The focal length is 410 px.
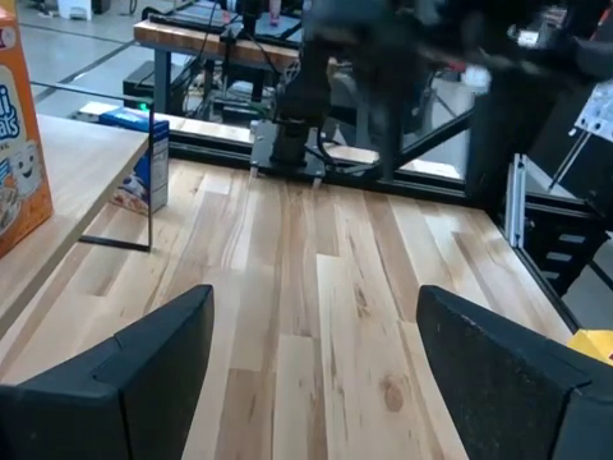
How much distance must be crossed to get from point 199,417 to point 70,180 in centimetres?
21.2

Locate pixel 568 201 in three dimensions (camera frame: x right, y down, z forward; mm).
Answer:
(501, -55, 815)

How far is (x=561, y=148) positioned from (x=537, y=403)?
370.2 cm

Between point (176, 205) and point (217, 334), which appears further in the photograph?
point (176, 205)

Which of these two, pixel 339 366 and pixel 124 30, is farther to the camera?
pixel 124 30

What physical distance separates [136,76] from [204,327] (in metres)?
2.383

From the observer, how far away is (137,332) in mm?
75

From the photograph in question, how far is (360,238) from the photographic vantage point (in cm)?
59.7

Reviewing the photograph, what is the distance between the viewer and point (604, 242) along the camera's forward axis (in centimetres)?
79.9

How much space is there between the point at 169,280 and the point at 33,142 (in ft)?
0.781

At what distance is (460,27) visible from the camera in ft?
0.779

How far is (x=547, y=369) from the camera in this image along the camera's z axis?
6.6cm

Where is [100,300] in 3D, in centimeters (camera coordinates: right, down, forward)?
(-20.7, 7.1, 40.3)

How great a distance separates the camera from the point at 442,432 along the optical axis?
0.366 metres

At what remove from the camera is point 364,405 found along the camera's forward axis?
371mm

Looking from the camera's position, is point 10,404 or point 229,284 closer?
point 10,404

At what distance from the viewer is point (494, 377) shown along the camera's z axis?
0.076 metres
